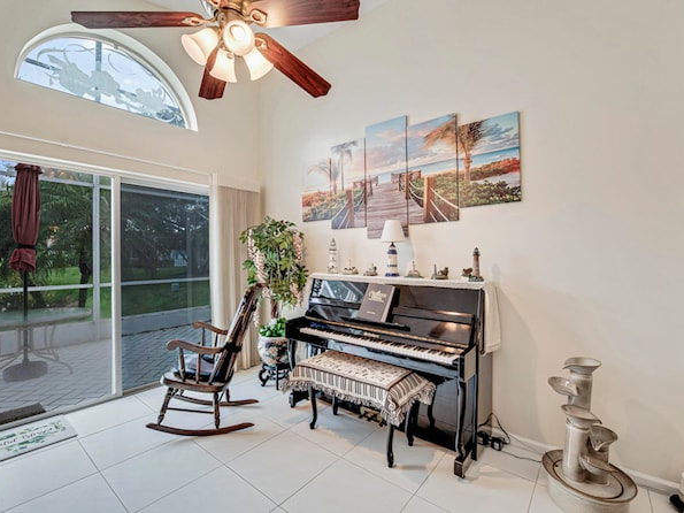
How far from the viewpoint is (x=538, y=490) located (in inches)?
71.6

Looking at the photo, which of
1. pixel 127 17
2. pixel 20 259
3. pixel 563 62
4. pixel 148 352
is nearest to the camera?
pixel 127 17

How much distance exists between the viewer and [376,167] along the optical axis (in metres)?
2.91

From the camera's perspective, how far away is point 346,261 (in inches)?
125

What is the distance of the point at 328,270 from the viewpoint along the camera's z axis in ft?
10.9

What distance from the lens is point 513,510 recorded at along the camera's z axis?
1.68m

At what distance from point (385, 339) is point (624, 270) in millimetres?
1547

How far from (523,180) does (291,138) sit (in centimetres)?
253

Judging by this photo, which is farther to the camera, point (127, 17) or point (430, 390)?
point (430, 390)

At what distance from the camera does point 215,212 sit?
11.5 ft

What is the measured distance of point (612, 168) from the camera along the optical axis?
1.91 metres

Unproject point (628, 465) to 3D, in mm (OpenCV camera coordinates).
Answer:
(1758, 1280, 1898)

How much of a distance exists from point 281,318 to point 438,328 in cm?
193

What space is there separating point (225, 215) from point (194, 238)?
440 millimetres

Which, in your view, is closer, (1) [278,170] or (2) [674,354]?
(2) [674,354]

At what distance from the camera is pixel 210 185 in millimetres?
3519

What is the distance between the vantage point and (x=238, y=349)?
2450 mm

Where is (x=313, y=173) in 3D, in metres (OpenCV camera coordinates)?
(-0.31, -0.92, 3.43)

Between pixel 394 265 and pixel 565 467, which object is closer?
pixel 565 467

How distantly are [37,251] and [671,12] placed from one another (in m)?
4.67

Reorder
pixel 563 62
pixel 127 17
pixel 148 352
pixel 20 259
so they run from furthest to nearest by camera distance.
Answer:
pixel 148 352 > pixel 20 259 > pixel 563 62 > pixel 127 17

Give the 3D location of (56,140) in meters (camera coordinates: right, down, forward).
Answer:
(-2.29, -0.93, 2.53)

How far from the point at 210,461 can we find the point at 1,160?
2761 millimetres
